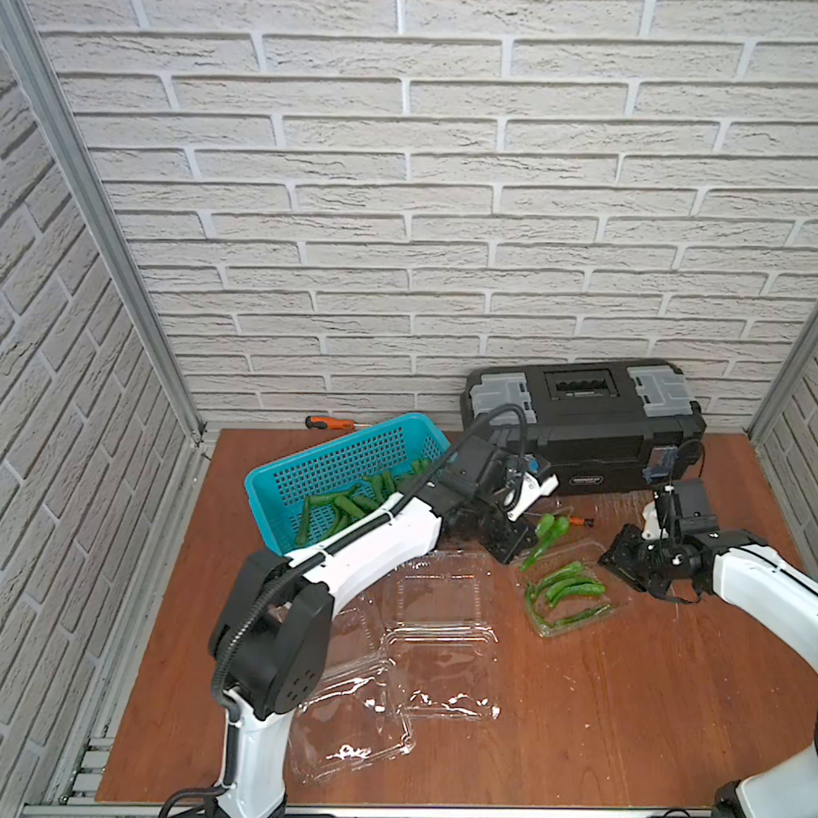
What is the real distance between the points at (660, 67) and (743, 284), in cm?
39.4
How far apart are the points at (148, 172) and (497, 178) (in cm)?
51.8
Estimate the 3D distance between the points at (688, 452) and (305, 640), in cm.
78.8
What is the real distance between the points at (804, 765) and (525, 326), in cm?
80.5
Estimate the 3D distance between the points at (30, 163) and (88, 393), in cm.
31.1
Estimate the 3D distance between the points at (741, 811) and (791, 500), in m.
0.701
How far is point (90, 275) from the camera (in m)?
0.907
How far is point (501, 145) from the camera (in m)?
0.846
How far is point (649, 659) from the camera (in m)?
0.930
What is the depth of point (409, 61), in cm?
76.5
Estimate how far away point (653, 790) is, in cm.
80.8
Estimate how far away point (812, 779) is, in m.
0.541
